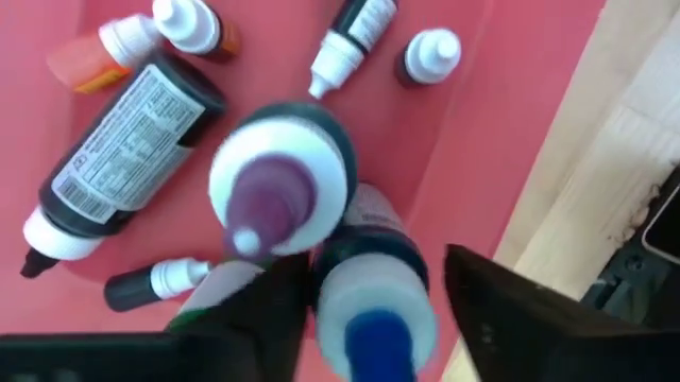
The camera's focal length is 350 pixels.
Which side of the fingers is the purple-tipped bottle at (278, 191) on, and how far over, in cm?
2 cm to the left
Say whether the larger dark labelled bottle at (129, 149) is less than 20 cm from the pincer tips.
yep
